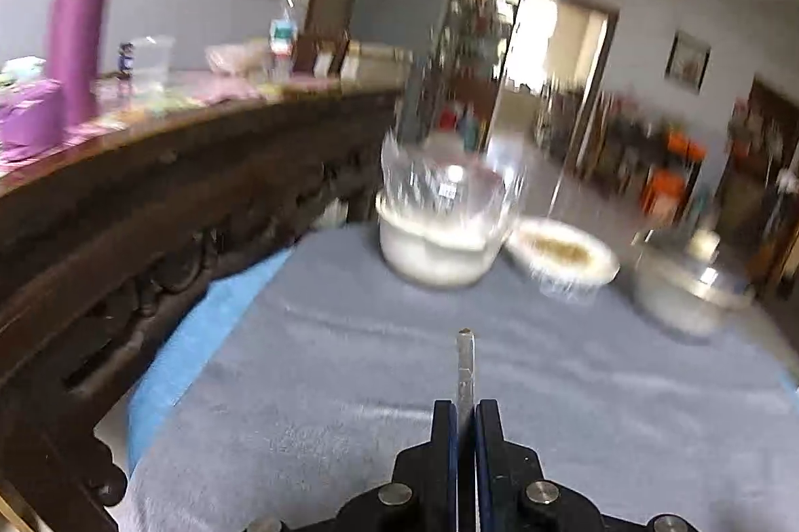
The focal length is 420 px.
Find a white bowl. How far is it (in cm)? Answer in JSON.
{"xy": [434, 260], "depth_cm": 51.0}
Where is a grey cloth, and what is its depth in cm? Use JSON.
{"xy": [336, 364], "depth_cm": 38.3}
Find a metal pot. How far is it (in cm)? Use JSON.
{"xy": [687, 284], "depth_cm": 53.3}
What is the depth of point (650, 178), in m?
3.774
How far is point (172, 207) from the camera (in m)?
0.306
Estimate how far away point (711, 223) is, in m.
3.922
